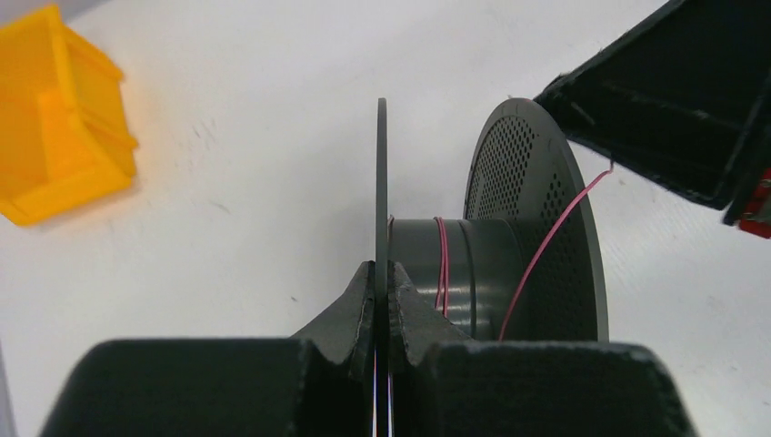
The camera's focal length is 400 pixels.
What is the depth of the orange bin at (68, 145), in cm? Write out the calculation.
Real size ≈ 17.4 cm
Edge pixels: (68, 27), (68, 209)
Apparent size = 209 − 27 = 182 px
Depth = focal length × real size ÷ apparent size = 400 × 17.4 ÷ 182 = 38.2 cm
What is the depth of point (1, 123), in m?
0.392
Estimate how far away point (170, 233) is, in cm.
38.8
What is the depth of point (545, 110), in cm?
16.5
